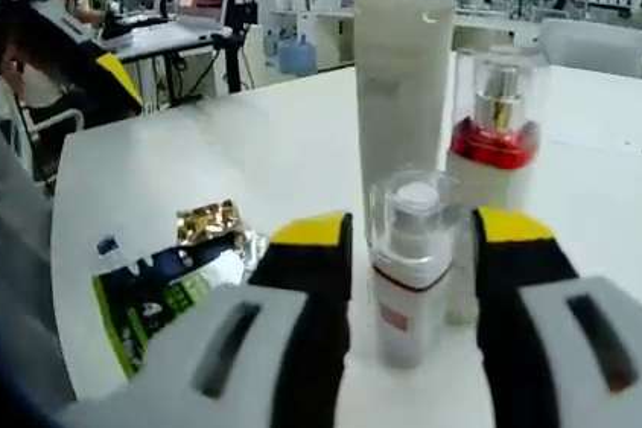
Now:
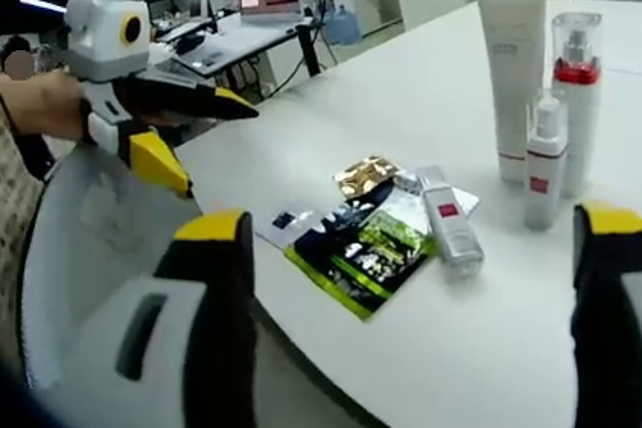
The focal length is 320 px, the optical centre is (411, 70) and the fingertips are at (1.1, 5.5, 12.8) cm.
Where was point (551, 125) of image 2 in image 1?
[416, 239]
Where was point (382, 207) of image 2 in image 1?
[203, 269]
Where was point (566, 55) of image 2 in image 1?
[478, 112]
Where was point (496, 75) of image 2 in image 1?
[365, 129]
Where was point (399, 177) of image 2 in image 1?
[243, 237]
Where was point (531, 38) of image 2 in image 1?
[424, 75]
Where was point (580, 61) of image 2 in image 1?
[503, 127]
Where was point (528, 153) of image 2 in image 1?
[375, 268]
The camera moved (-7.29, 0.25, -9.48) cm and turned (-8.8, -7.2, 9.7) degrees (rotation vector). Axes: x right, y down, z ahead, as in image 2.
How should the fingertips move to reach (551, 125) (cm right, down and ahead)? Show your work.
Match in image 1: (416, 239)
Lens distortion: too large to triangulate
Estimated depth ≈ 20.4 cm
Right of the camera ≈ 9.7 cm
Down from the camera ≈ 3.8 cm
Offset = (right, down, depth) − fingertips = (9.7, 3.8, 20.4) − (1.1, 5.5, 12.8) = (8.6, -1.7, 7.6) cm
Between the fingers? no
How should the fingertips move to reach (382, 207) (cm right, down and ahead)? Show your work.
Match in image 1: (203, 269)
Lens distortion: too large to triangulate
Estimated depth ≈ 28.9 cm
Right of the camera ≈ -2.8 cm
Down from the camera ≈ 13.4 cm
Offset = (right, down, depth) − fingertips = (-2.8, 13.4, 28.9) − (1.1, 5.5, 12.8) = (-3.9, 7.9, 16.1) cm
Between the fingers? no
